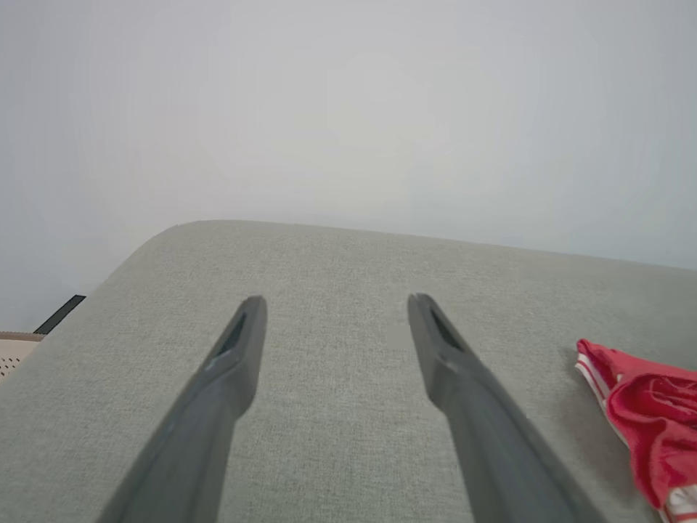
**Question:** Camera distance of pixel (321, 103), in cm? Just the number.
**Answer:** 50.4

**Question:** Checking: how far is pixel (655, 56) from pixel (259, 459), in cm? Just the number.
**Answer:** 68.6

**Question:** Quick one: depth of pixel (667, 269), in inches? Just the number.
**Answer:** 17.2

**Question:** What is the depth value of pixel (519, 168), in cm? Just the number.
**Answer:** 56.7

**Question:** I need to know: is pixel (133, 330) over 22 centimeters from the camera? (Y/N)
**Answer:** Y.

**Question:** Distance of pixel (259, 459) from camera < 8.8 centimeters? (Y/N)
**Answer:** N.

